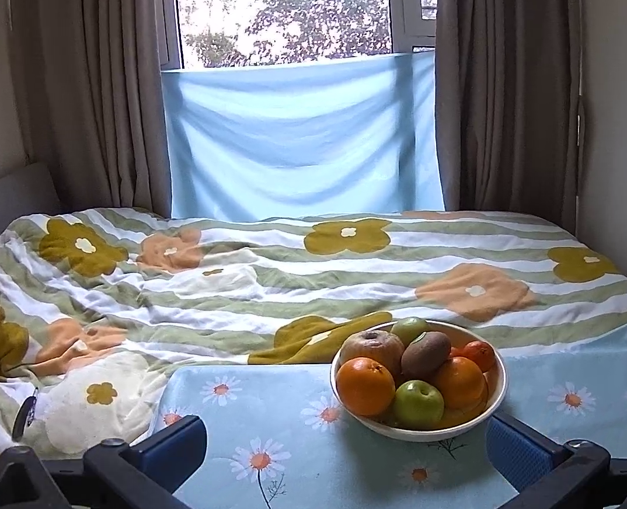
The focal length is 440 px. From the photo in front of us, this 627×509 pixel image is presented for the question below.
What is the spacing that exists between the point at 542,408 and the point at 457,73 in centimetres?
135.0

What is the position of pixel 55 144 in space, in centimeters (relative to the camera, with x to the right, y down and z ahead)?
(-109.6, -50.6, 158.5)

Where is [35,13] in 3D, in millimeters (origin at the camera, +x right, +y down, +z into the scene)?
(-1163, -1059, 1333)

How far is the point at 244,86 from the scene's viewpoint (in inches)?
65.91

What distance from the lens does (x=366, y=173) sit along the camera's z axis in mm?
1781

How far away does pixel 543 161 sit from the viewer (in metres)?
1.512

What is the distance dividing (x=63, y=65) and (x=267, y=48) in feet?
2.759

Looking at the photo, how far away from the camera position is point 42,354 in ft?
3.016

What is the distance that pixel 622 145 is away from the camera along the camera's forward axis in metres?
1.130

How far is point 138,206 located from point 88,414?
1196mm

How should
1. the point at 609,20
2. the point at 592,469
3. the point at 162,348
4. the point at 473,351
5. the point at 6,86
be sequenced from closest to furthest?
the point at 592,469
the point at 473,351
the point at 162,348
the point at 609,20
the point at 6,86

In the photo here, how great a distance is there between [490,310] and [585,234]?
0.843 metres

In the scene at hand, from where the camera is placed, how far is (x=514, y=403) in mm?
441

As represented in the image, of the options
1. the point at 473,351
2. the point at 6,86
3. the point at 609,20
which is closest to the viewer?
the point at 473,351

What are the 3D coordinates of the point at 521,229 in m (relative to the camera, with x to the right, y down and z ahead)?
(0.695, -0.101, 1.348)

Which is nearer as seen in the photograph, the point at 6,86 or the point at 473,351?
the point at 473,351

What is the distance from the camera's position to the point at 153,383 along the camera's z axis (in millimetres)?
826

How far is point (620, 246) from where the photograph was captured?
1.195 m

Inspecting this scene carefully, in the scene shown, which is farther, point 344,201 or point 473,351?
point 344,201

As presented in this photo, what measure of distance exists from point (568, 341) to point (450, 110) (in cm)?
102.5

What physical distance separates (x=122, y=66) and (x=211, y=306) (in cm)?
107.8

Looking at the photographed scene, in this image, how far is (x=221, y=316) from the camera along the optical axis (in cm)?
104.9

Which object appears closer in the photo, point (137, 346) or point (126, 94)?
point (137, 346)
